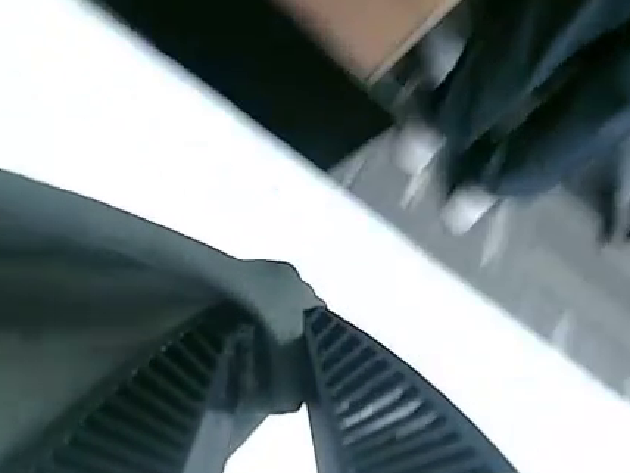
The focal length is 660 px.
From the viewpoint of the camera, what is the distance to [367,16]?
1.23m

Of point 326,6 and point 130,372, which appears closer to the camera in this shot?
point 130,372

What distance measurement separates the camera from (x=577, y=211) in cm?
178.0

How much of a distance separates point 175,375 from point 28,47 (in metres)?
0.30

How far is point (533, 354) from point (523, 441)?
58 millimetres

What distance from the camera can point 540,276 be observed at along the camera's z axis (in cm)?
160.5

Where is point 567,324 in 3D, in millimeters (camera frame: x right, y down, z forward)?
(598, 209, 1583)

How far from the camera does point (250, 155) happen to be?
38.4 centimetres

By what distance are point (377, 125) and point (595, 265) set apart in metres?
0.99

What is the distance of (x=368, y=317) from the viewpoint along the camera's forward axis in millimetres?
377

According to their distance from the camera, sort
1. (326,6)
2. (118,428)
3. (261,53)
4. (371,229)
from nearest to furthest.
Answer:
(118,428), (371,229), (261,53), (326,6)

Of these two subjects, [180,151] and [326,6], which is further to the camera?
[326,6]

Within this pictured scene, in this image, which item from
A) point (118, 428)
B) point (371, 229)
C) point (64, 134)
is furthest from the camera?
point (371, 229)

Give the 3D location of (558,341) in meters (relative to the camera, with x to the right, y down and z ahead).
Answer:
(0.564, 0.241, 1.548)

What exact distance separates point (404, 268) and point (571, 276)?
1387mm

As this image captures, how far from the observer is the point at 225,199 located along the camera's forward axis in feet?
1.19

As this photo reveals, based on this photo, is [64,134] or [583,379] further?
[583,379]

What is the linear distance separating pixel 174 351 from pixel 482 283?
56.93 inches

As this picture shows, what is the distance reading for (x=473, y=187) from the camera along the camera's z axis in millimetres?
1474

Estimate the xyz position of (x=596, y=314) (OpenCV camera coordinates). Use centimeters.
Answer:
(69.5, 19.2, 164.8)

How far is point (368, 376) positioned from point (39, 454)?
49 millimetres

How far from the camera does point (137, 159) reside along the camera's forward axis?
1.140 feet

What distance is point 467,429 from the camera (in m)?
0.09
